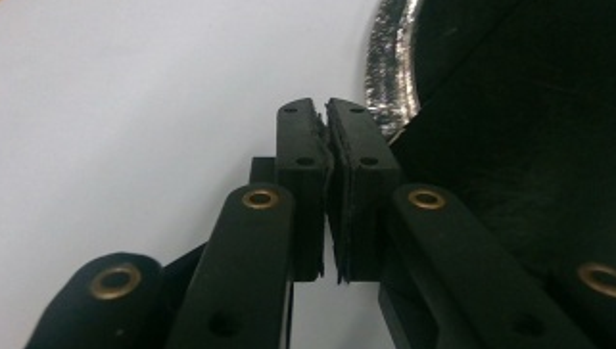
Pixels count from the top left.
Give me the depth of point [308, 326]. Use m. Its depth is about 0.114 meters.
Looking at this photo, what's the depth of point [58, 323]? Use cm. The depth is 5.2 centimeters.
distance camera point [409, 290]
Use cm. 7.3 centimeters, roughly.
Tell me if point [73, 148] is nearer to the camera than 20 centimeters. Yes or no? yes
